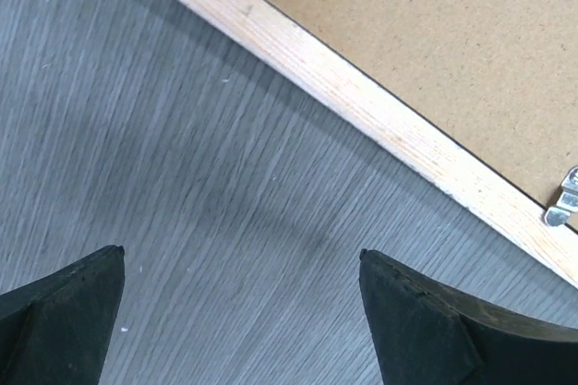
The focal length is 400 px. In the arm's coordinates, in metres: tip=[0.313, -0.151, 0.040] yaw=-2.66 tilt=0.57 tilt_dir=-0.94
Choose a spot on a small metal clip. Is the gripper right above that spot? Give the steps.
Small metal clip: pixel (569, 202)
Spot straight below the gripper: (246, 230)
Offset right in the picture ~ 0.115 m
Offset up in the picture ~ 0.021 m
Picture right, in the arm's axes = (cos(yaw), sin(yaw)) = (cos(-2.66), sin(-2.66)) = (-0.886, -0.463)
Picture up, in the arm's axes = (-sin(yaw), cos(yaw)) = (0.463, -0.886)
Move = offset right * picture right + offset up * picture up = 0.115 * (-0.886, -0.463) + 0.021 * (0.463, -0.886) = (-0.092, -0.072) m
New position = tip + move = (0.313, -0.151) + (-0.092, -0.072) = (0.221, -0.223) m
Length of the move = sqrt((-0.092)**2 + (-0.072)**2) = 0.117 m
Lined up (within 0.02 m)? 0.117 >= 0.02, so no
